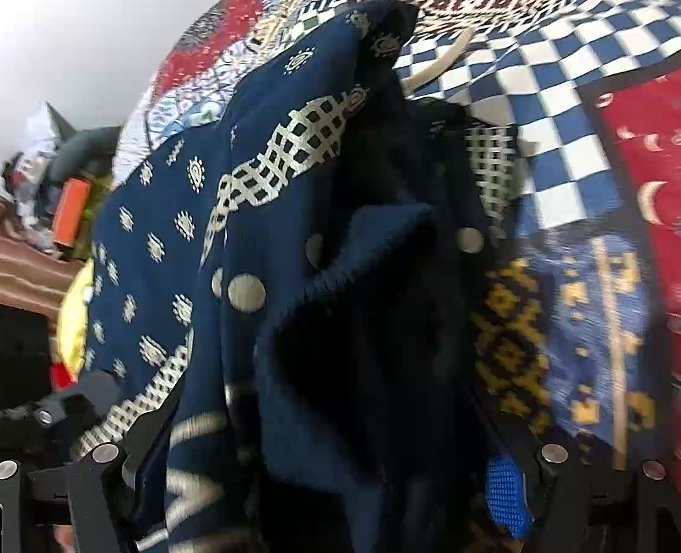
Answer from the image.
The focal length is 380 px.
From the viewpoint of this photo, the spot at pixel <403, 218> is 8 cm away.
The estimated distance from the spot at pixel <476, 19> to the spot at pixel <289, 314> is 21 cm.
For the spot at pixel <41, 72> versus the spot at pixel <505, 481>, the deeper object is the spot at pixel <41, 72>.
